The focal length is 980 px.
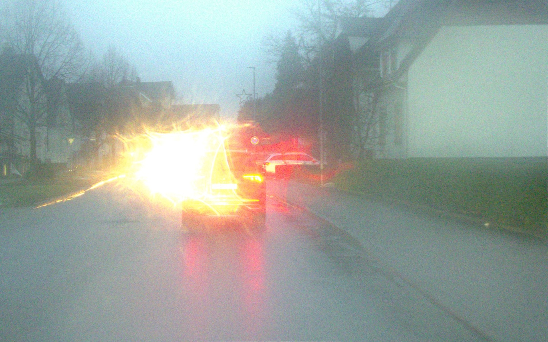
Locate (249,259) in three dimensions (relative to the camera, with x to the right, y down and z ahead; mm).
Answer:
(-471, 1871, 19989)

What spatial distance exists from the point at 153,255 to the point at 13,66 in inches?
1422

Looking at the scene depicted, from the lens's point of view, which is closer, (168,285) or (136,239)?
(168,285)

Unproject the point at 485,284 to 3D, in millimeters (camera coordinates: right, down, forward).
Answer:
(2479, 1348, 11344)

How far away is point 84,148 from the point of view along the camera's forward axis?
74.3 meters

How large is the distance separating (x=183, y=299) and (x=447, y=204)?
39.1 ft

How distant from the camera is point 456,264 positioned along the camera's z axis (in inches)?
522

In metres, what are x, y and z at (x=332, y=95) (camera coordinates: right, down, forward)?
(2.63, -3.09, 42.48)

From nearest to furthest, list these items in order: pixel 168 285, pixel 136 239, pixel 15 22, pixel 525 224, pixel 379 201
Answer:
pixel 168 285 < pixel 525 224 < pixel 136 239 < pixel 379 201 < pixel 15 22

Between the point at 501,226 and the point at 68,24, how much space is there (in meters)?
37.6

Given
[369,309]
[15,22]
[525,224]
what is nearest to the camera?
[369,309]

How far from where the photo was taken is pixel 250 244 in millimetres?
20010

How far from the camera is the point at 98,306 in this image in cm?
1001

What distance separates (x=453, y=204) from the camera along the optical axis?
21.0m

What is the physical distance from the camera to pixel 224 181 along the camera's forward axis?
65.7 ft

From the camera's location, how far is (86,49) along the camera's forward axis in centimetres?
5097

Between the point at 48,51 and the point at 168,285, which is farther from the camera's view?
the point at 48,51

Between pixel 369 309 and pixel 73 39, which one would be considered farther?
pixel 73 39

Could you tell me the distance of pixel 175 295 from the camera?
35.1 ft

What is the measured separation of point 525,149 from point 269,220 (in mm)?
24746

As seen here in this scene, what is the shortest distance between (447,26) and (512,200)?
1038 inches

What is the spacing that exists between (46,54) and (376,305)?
42225 millimetres

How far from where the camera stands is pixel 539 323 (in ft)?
29.0
